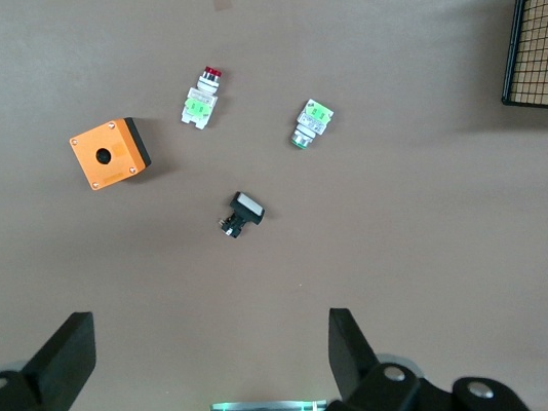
horizontal and vertical fingertip correction for the orange box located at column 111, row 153: Left by 0.16 metres / up by 0.05 metres.
